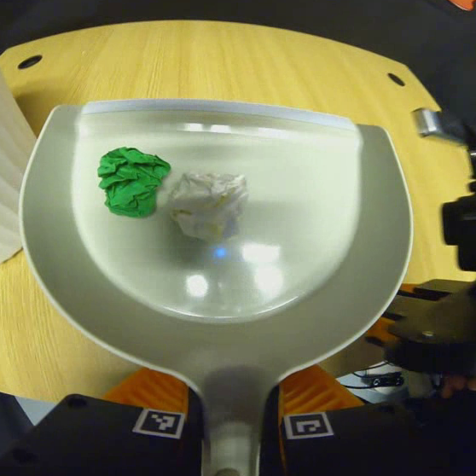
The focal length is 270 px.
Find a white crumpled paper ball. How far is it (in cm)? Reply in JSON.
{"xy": [208, 204], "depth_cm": 14.6}
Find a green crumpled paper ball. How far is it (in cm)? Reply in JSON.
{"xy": [133, 180], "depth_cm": 13.9}
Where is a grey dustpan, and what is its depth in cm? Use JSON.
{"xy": [53, 263], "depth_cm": 10.8}
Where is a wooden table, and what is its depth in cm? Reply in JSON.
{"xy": [213, 58], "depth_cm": 37.3}
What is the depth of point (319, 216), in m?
0.159
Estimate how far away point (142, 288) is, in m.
0.137
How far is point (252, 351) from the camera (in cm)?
11.2
